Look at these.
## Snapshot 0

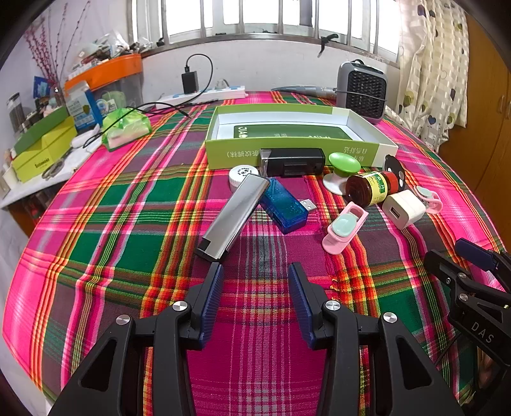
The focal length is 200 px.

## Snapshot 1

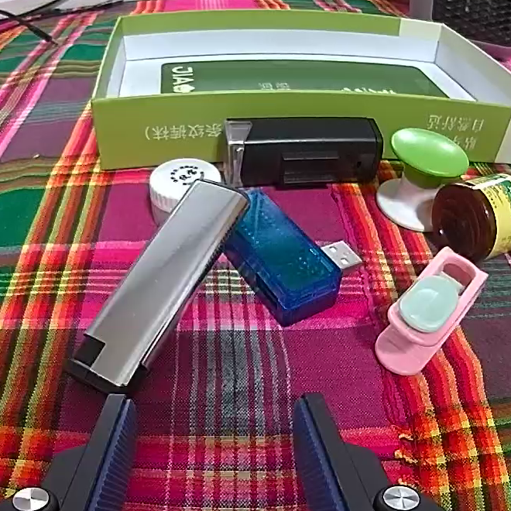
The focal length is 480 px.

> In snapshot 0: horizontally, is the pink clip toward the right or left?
right
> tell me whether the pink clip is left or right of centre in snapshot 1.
right
